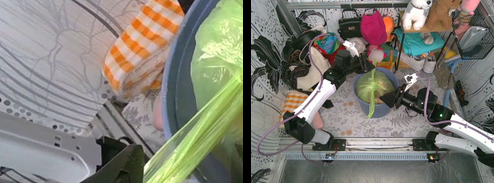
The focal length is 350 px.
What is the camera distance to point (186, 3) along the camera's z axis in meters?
0.666

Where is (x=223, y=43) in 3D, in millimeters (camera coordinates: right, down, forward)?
(60, -29, 201)

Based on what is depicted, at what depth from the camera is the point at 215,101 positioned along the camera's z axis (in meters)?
0.199

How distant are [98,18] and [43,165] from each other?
16.81 inches

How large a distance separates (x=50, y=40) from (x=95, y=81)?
0.467 feet

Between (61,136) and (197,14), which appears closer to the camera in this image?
(197,14)

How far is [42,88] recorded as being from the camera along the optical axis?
2.694ft

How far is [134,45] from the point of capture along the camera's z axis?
742 millimetres

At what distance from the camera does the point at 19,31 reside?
2.472 ft

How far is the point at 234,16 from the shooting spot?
0.640ft

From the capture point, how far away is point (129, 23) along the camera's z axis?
2.720 feet

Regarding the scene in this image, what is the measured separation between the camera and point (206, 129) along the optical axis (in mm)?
200

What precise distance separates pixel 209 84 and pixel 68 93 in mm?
661

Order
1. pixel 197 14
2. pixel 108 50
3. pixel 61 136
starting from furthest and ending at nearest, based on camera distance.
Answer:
pixel 108 50, pixel 61 136, pixel 197 14

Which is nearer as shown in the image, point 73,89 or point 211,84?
point 211,84

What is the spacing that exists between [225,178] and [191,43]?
11.4 centimetres

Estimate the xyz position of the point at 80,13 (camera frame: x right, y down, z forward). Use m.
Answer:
(-0.083, -0.166, 0.782)

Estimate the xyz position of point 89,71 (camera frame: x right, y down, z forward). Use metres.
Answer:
(-0.070, -0.047, 0.844)

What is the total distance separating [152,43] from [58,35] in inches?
8.30

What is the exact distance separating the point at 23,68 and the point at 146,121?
28.4 cm

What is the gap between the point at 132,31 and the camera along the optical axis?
774 millimetres

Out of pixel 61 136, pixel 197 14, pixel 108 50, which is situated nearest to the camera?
pixel 197 14
